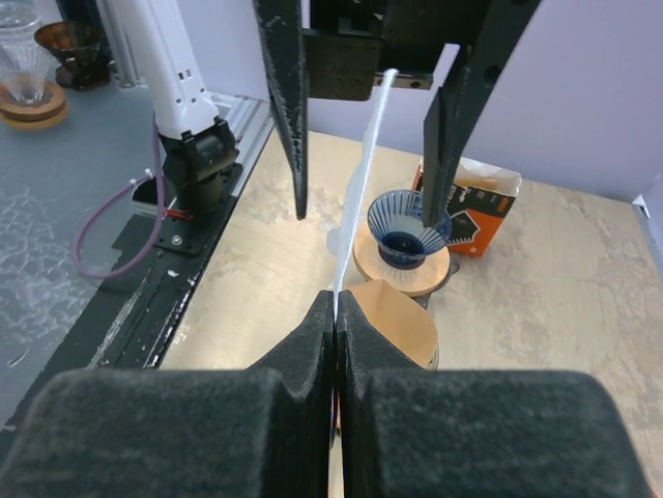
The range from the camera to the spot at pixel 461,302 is 22.9 inches.
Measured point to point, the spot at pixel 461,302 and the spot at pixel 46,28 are 33.3 inches apart.
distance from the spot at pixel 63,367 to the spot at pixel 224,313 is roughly 7.2 inches
